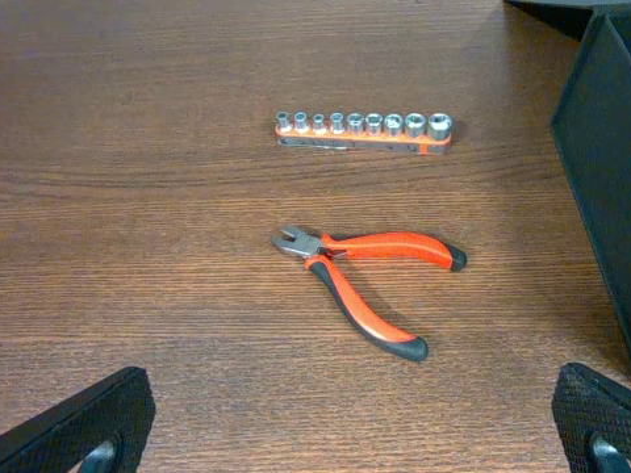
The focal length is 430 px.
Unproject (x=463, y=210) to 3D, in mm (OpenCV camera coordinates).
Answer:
(92, -16, 258)

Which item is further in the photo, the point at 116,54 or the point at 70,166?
the point at 116,54

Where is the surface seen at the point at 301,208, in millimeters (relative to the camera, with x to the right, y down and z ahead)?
(-8, -18, 277)

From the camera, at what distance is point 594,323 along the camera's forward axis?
20.9 cm

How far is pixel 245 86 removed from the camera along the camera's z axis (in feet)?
1.154

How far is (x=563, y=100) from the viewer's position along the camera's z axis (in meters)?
0.264

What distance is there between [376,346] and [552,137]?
0.192 metres

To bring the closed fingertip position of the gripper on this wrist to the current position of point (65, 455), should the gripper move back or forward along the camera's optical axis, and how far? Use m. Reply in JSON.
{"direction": "back", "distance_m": 0.023}

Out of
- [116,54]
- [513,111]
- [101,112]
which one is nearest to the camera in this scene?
[513,111]

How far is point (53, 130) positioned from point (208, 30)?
0.159 metres

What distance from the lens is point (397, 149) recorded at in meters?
0.293

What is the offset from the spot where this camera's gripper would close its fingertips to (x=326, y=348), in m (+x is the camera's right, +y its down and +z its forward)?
(-0.002, 0.025, 0.130)

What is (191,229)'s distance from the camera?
280 millimetres

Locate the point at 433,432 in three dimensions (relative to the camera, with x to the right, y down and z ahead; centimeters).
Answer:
(5.5, 9.2, 19.5)

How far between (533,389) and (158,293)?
210mm

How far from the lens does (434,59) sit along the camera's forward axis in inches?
13.42

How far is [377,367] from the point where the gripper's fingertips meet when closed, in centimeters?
12.7

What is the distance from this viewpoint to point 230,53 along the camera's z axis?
14.93 inches

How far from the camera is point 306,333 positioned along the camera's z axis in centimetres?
23.1

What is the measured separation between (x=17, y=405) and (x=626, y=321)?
1.040 feet

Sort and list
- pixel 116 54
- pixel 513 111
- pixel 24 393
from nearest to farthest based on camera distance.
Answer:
pixel 24 393, pixel 513 111, pixel 116 54

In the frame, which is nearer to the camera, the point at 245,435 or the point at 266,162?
the point at 245,435

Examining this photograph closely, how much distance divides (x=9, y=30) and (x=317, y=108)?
1.107 feet

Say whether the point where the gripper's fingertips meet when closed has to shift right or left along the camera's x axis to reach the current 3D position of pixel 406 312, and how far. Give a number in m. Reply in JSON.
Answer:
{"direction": "right", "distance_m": 0.042}

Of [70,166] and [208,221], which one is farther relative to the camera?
[70,166]

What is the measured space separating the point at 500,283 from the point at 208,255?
0.566 feet

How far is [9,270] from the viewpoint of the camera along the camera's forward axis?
0.927ft
